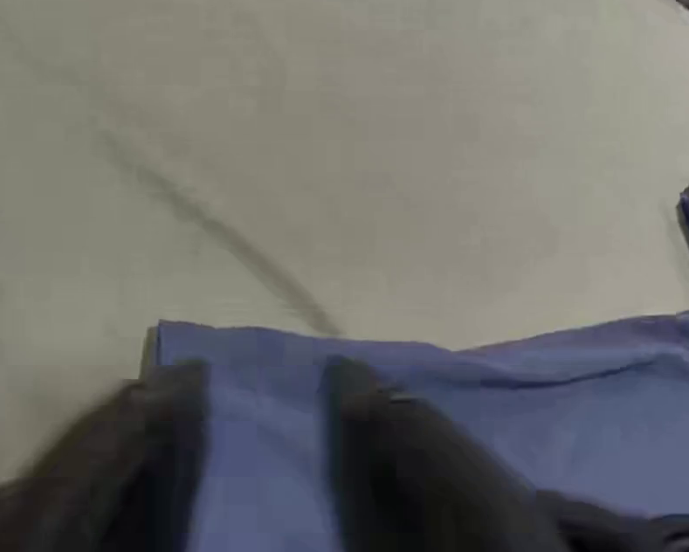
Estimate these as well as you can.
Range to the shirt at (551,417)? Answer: Around 8.1 in
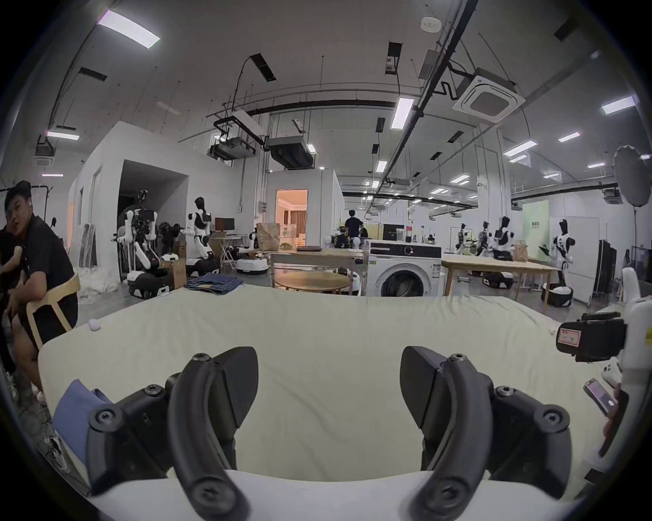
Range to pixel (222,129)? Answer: Around 157.2 in
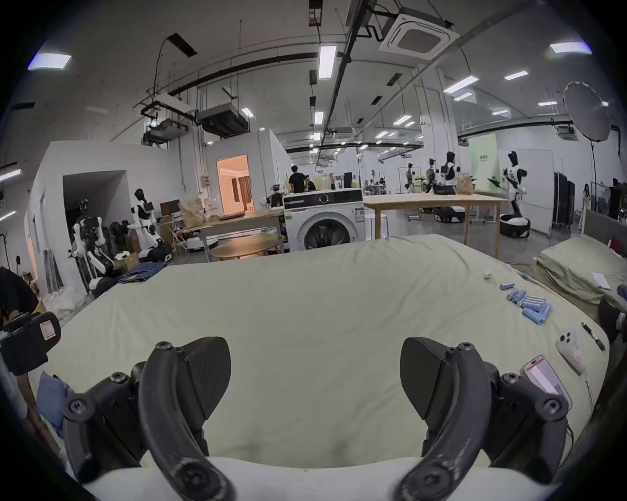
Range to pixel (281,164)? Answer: Around 274.4 in
